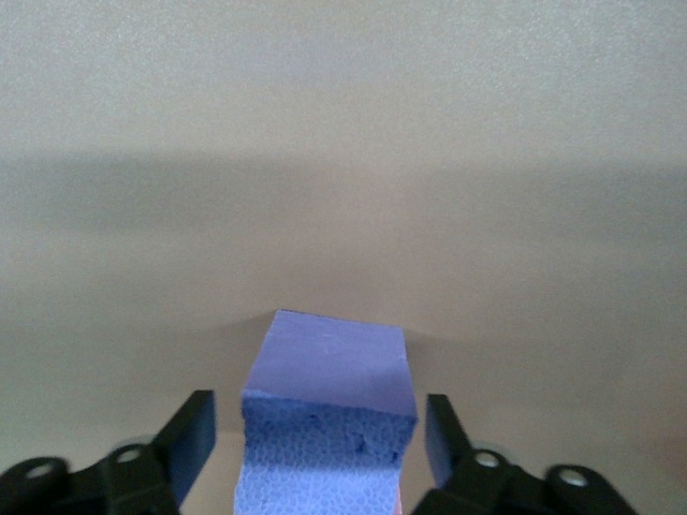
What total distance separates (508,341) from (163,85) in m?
0.181

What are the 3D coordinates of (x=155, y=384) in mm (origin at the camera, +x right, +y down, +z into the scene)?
(-96, 62, 208)

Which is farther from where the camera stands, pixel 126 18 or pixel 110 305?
pixel 110 305

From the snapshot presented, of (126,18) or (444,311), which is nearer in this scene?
(126,18)

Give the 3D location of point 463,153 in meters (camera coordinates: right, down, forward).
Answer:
(0.045, -0.042, 0.161)

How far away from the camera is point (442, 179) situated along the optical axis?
0.165 meters

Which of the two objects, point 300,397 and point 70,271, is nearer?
point 300,397

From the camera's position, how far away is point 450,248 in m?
0.175

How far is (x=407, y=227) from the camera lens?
0.173 m

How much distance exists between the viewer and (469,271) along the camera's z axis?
17.9cm

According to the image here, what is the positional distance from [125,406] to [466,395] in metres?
0.174

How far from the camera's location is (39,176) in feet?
0.565

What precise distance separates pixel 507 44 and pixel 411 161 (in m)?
0.052

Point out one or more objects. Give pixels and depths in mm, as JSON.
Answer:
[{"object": "purple block", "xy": [327, 420], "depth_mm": 136}]

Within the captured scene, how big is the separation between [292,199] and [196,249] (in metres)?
0.049

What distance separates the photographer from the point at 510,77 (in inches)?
5.95

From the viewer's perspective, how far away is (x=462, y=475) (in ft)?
0.333

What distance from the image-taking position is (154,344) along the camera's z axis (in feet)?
0.654
